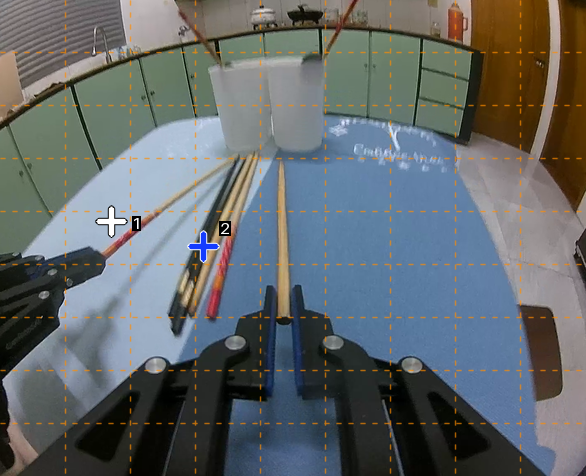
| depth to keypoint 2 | 0.20 m |
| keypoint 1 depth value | 0.24 m |
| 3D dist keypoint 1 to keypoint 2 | 0.15 m |
